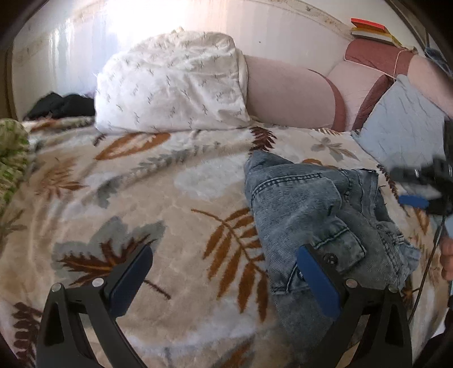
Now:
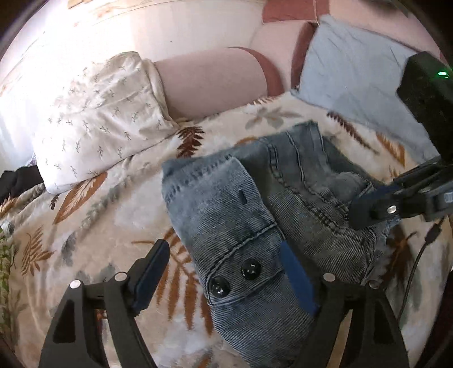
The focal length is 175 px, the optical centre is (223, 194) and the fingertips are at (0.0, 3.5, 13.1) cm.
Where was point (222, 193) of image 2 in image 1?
[319, 202]
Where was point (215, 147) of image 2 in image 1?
[286, 155]
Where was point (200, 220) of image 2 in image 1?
[296, 216]
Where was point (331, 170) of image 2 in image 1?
[374, 215]
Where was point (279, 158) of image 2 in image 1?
[351, 191]
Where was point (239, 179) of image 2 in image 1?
[333, 196]
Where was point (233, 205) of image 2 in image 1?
[322, 213]
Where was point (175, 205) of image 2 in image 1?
[269, 194]
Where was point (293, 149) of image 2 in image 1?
[360, 188]
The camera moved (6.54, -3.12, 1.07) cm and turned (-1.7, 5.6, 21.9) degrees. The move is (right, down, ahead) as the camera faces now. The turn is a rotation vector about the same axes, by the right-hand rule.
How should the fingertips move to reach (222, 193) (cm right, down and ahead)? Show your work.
In image 1: (319, 202)
Lens distortion: too large to triangulate
Estimated depth ≈ 14.2 cm
Right of the camera = (x - centre x) × depth / focal length = (222 - 223) × 14.2 / 175 = -0.1 cm
Down from the camera = (y - centre y) × depth / focal length = (193 - 194) × 14.2 / 175 = -0.1 cm
From the fingertips = (right, down, depth) - fingertips = (-0.1, -0.1, 14.2) - (0.0, 3.5, 13.1) = (-0.1, -3.6, 1.1) cm
Between the fingers? no
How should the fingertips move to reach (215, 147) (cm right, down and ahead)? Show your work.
In image 1: (286, 155)
Lens distortion: too large to triangulate
Estimated depth ≈ 30.8 cm
Right of the camera ≈ -1.4 cm
Down from the camera ≈ -8.6 cm
From the fingertips = (right, down, depth) - fingertips = (-1.4, -8.6, 30.8) - (0.0, 3.5, 13.1) = (-1.4, -12.1, 17.7) cm
Between the fingers? no
